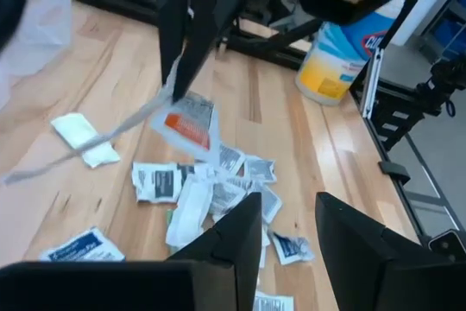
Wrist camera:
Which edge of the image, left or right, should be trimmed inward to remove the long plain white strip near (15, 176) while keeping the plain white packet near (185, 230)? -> left
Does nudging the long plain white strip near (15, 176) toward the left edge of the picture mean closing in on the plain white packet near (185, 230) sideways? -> no
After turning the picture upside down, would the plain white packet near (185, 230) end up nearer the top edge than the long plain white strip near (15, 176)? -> yes
